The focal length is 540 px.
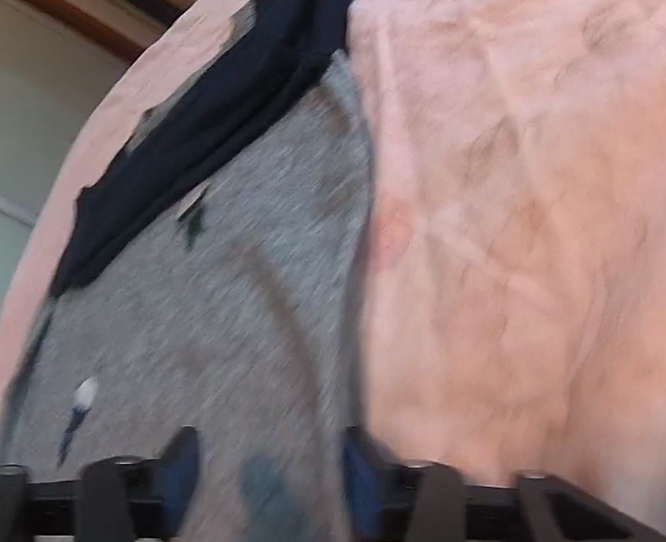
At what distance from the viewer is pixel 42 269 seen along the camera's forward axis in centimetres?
62.7

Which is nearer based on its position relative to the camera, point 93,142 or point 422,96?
point 422,96

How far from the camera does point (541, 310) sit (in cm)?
12.9

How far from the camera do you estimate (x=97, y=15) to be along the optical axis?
4.812 feet

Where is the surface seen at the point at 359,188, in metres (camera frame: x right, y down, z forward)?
(0.010, -0.032, 0.206)

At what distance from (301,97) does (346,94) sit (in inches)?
2.02

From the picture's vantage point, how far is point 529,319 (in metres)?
0.13

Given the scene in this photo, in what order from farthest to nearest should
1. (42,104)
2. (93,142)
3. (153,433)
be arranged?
(42,104) > (93,142) > (153,433)

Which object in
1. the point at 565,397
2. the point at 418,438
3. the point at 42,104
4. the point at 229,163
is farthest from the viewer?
the point at 42,104

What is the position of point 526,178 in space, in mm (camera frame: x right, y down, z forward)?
(57, -28, 150)

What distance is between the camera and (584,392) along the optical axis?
0.11m

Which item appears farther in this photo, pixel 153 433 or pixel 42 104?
pixel 42 104

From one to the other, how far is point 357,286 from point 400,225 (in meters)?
0.03

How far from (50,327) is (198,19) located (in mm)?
419

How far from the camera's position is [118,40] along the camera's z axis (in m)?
1.53

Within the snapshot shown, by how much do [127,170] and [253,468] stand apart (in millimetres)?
338

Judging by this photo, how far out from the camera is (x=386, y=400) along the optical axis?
15.6cm

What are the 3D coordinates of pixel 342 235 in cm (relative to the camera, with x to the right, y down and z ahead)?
(0.4, -1.4, 20.5)

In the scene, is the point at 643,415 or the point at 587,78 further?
the point at 587,78

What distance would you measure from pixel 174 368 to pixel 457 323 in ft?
0.52

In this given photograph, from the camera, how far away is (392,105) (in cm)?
21.9

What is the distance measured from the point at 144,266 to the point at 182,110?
13.4 centimetres

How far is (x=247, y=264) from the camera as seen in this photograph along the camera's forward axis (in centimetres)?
24.6
